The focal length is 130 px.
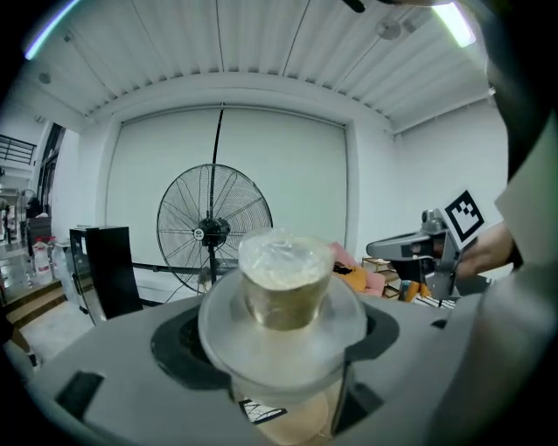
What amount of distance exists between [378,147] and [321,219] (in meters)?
1.51

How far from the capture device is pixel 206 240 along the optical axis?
74.1cm

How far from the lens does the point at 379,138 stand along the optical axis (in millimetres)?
1610

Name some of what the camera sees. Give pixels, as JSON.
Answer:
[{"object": "small container", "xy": [283, 278]}]

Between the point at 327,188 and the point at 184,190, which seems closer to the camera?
the point at 184,190

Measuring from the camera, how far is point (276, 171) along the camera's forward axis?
156.1 centimetres

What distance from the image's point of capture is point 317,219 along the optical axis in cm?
171.2

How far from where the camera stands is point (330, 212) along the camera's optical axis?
174.5 centimetres

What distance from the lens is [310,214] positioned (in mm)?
1688

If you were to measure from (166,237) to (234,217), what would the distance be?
1.508 feet

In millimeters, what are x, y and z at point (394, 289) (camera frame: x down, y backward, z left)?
(1015, -1520, -1767)

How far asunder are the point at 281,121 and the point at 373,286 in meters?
2.25

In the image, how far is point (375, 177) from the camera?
1.61m

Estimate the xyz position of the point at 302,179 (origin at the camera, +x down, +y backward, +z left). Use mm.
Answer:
(-556, -1633, -297)

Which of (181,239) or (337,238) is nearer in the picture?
(181,239)

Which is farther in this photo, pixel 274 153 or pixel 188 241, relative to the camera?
pixel 274 153

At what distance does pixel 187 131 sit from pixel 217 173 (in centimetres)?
131.2

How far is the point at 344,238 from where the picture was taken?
71.71 inches
